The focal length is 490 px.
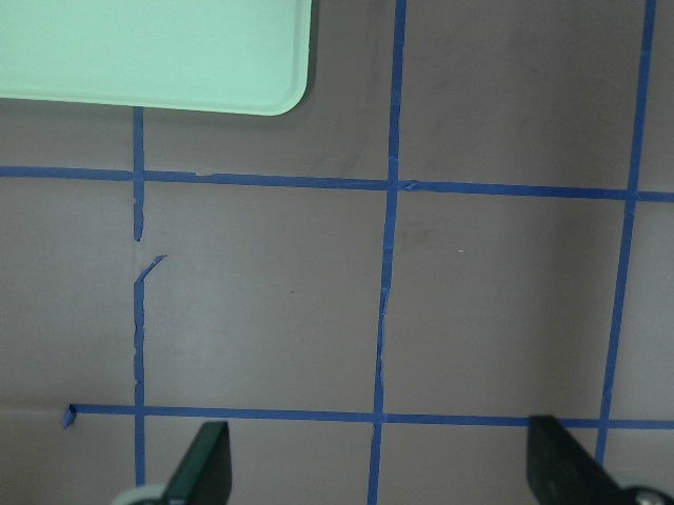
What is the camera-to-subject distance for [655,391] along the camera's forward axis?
51.4cm

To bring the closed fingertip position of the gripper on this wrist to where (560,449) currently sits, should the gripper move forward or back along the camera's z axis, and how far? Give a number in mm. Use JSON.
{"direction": "back", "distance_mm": 36}

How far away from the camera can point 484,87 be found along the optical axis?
1.539ft

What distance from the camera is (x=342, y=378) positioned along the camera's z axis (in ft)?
1.655

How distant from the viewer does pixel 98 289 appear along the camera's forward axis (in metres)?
0.487

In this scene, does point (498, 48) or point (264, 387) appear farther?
point (264, 387)

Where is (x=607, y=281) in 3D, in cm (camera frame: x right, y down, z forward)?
(27.3, 2.8, 49.7)

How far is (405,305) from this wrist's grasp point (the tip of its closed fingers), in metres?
0.340

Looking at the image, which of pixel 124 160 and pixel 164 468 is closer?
pixel 124 160

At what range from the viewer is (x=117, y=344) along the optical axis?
49.5 centimetres

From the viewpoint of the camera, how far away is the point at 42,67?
0.455 m

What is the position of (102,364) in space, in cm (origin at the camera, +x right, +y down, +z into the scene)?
(-24.0, 11.3, 49.8)

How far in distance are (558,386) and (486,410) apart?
0.262 feet

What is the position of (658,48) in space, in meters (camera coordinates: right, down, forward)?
(0.308, -0.198, 0.467)

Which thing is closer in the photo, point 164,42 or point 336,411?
point 164,42

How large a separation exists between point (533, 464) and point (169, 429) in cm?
45.1

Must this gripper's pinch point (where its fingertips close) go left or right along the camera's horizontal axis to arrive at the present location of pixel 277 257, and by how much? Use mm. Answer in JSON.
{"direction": "left", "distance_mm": 73}

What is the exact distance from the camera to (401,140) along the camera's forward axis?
0.474 metres

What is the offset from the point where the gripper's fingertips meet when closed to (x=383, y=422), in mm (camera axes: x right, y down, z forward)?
(35, 119, 351)

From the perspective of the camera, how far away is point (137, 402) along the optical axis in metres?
0.503

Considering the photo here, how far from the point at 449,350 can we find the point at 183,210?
0.990ft

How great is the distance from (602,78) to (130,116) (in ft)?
1.495

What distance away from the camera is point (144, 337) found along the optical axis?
1.623 feet

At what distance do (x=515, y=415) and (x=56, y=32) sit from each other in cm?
58.8

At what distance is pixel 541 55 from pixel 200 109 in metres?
0.328
